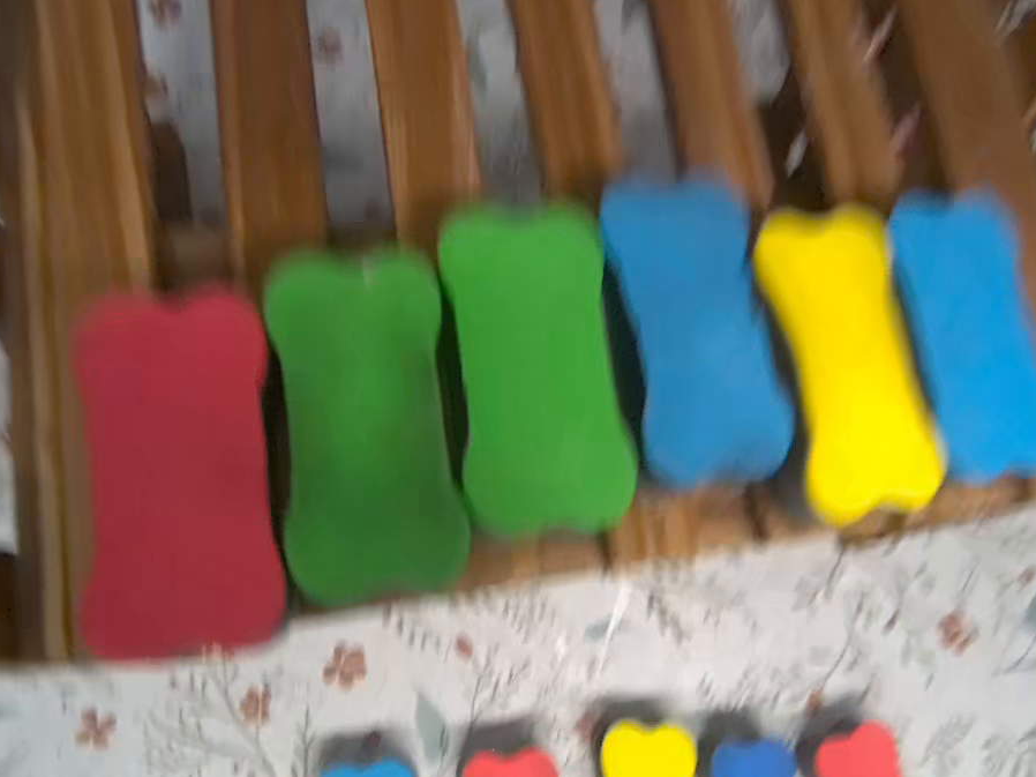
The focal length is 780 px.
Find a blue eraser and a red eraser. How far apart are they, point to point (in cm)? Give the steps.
Blue eraser: pixel (675, 231), depth ≈ 18.1 cm
Red eraser: pixel (167, 361), depth ≈ 15.7 cm
Gap across the image ≈ 11.1 cm
Depth gap = 18.1 - 15.7 = 2.4 cm
Straight-line distance = sqrt(gap across the image^2 + depth gap^2) = sqrt(11.1^2 + 2.4^2) = 11.4 cm
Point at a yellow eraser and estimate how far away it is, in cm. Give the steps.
Location: (820, 255)
Edge pixels: (815, 214), (882, 507)
Span in pixels = sqrt((882 - 815)^2 + (507 - 214)^2) = 301 px
Physical span ≈ 6.9 cm
Depth = focal length * physical span / span in pixels = 780 * 6.9 / 301 = 17.9 cm
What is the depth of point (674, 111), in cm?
21.1
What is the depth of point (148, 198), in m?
0.186
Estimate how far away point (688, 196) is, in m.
0.185
